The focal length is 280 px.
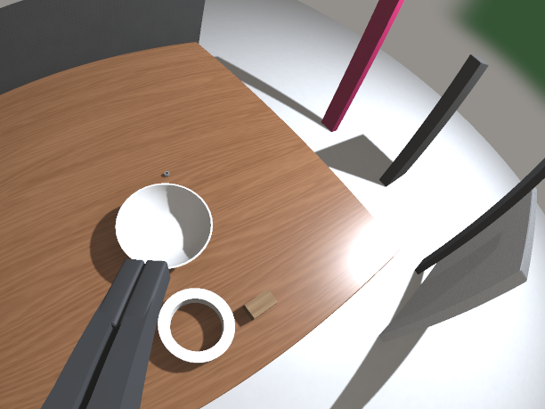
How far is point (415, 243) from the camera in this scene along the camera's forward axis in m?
1.65

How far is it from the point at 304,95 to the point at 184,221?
6.916 feet

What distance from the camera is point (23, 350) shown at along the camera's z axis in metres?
0.25

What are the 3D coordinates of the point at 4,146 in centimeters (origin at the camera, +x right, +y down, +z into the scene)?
(-61.2, -13.6, 42.2)

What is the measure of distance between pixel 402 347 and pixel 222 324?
4.133 feet

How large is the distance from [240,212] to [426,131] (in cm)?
145.3

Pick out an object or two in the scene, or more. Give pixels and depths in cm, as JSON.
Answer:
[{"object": "block", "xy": [260, 305], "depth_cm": 39.7}, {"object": "bowl", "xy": [164, 224], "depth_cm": 44.2}]

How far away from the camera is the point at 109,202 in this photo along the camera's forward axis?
17.21 inches

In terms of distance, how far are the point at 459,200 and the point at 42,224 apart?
8.780 ft

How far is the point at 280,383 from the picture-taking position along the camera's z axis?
994 millimetres

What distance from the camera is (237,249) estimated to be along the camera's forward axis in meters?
0.46

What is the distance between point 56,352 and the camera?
275 millimetres

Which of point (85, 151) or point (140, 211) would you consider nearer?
point (140, 211)

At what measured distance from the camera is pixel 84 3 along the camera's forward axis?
0.50 m

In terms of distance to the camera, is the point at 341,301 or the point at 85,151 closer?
the point at 341,301

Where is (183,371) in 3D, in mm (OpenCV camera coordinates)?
(-121, 230, 325)

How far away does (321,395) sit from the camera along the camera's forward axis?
100.0cm
